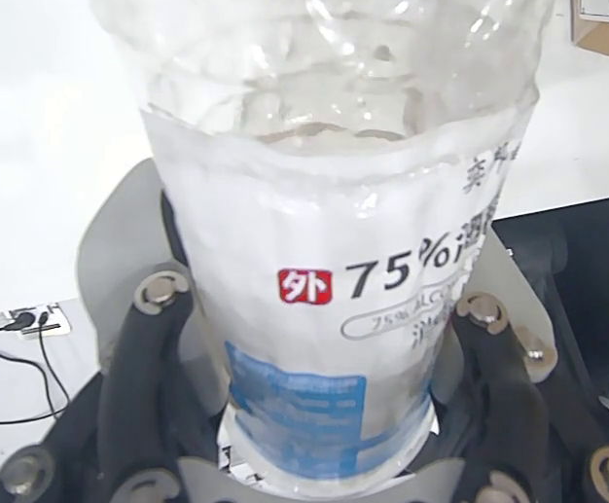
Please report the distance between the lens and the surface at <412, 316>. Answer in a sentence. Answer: The surface at <412, 316> sits 8.2 centimetres from the camera.
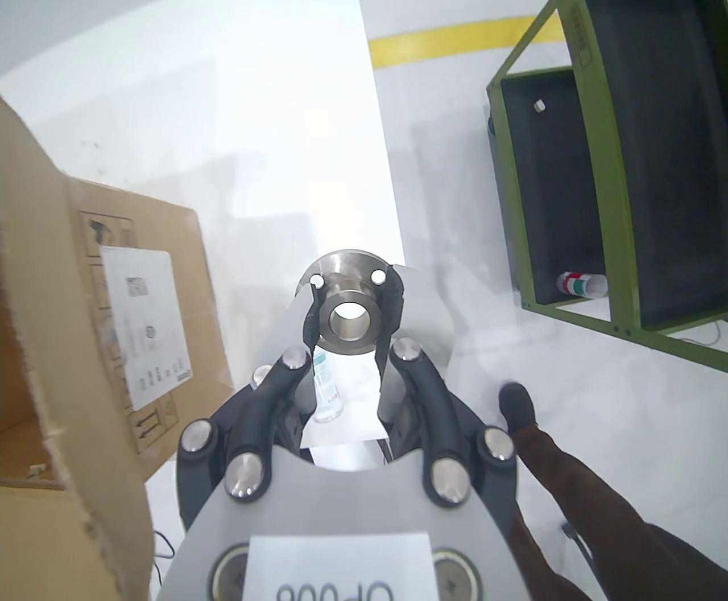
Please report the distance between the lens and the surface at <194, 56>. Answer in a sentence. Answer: The surface at <194, 56> sits 30.6 centimetres from the camera.
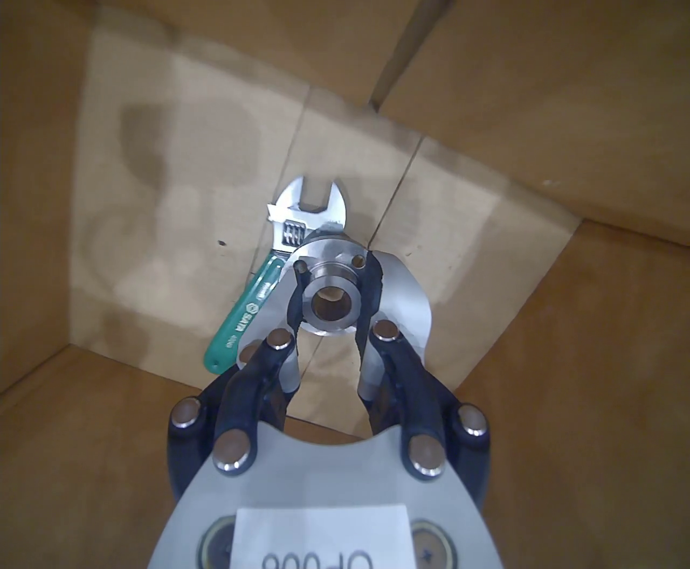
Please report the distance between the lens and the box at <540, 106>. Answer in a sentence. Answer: The box at <540, 106> sits 6.3 centimetres from the camera.
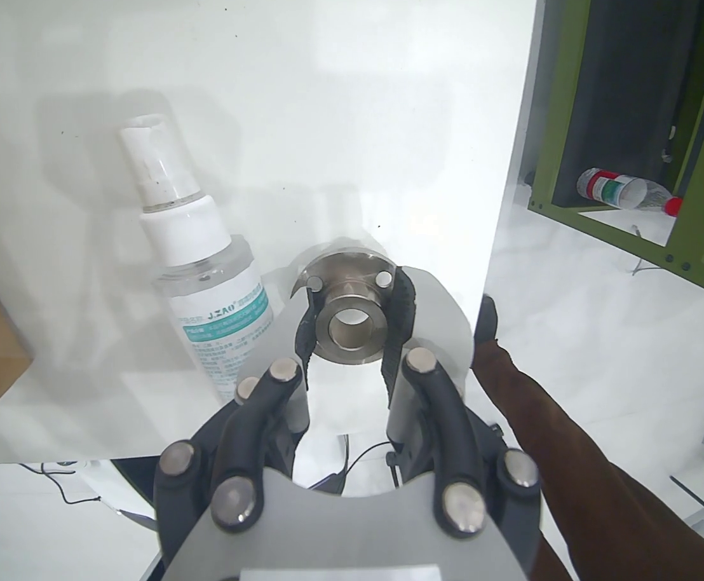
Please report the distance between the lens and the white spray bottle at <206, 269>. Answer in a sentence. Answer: The white spray bottle at <206, 269> sits 10.8 centimetres from the camera.
